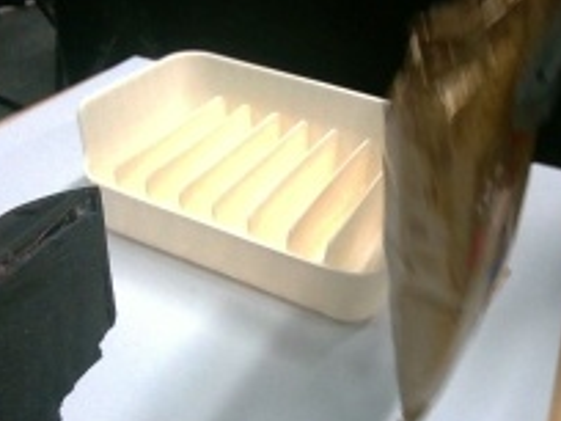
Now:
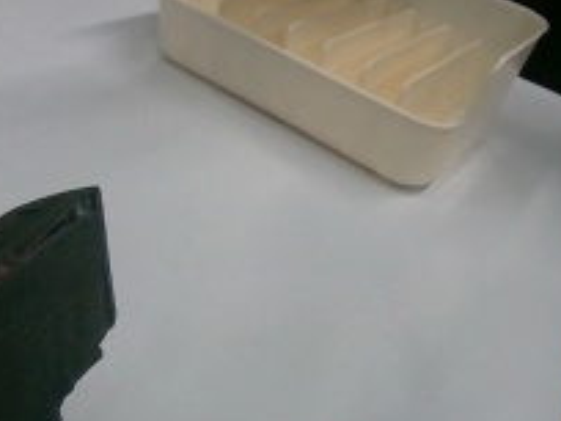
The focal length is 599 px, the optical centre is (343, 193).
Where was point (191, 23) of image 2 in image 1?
[125, 205]
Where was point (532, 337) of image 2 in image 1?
out of view
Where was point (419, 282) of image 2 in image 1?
out of view
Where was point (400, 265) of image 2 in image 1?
[356, 417]
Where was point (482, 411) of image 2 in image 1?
out of view
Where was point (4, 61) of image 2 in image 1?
out of view
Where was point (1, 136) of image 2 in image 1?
out of view
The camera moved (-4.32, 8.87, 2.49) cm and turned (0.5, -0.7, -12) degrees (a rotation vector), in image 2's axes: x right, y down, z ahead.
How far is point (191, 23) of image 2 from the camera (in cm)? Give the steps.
In image 1: (125, 205)
Lens distortion: small
Corrected for the turn = (125, 205) rotated by (-0.5, 0.7, 12) degrees = (135, 166)
Parallax in y = 166 - 23 = 143 px
Pixels from centre = 166 - 193 = -27 px
Depth = (focal length * move down - pixels from centre * move ahead) / parallax = (599 * 8.87 - (-27) * 2.49) / 143 = (5313.13 - (-67.23)) / 143 = 5380.36 / 143 = 37.6 cm
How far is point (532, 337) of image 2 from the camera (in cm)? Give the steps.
In image 1: out of view, so can't triangulate
Depth by eye ~ 28.5 cm
